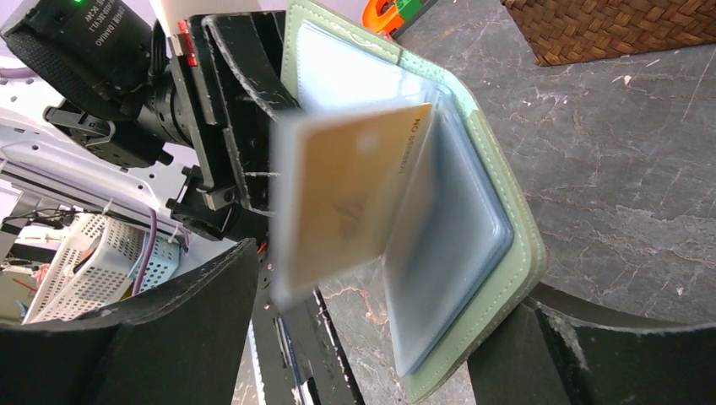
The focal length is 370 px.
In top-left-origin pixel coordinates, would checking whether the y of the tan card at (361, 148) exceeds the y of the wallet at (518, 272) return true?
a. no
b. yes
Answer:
a
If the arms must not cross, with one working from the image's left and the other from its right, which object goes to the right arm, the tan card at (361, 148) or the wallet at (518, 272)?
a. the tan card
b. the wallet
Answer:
b
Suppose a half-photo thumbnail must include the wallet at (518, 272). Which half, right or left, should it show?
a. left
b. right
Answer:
b
